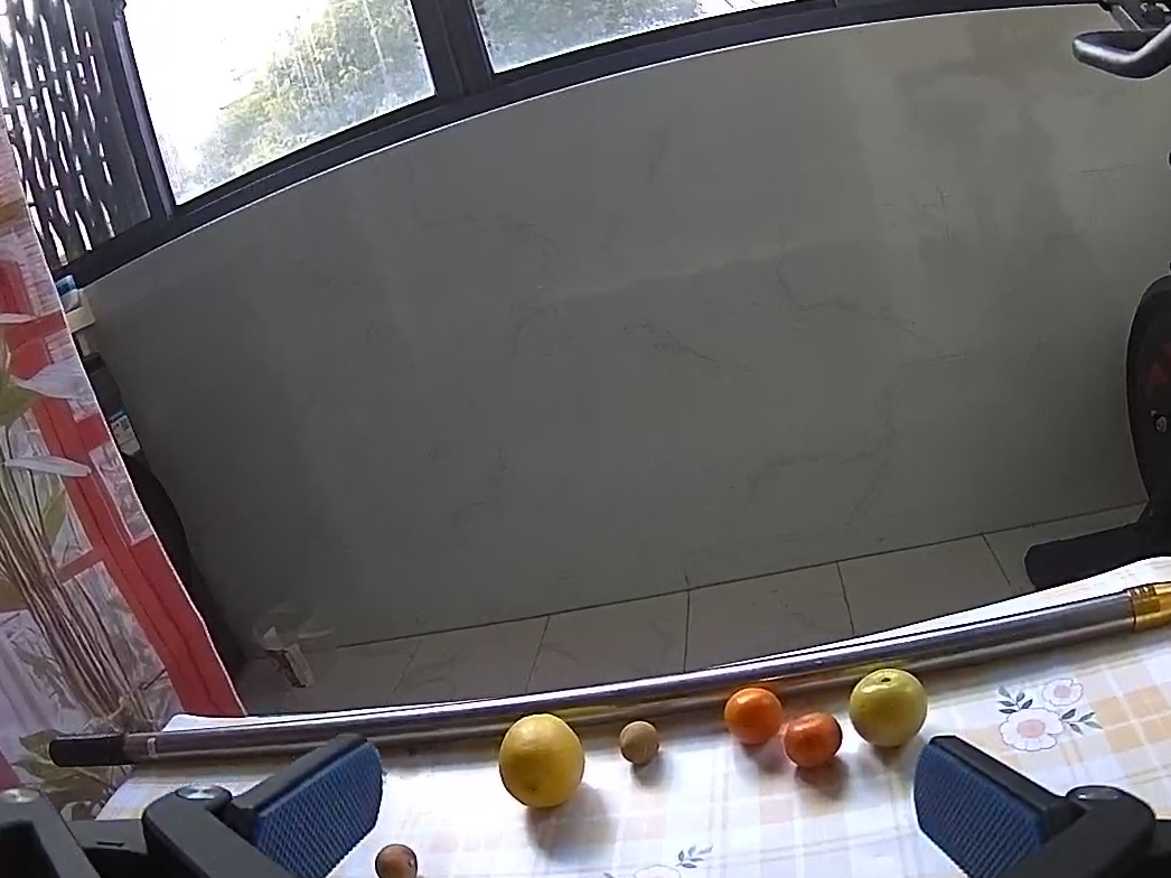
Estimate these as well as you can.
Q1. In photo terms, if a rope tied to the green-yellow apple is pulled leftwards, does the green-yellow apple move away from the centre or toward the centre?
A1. toward the centre

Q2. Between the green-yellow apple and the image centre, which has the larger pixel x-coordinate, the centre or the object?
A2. the object

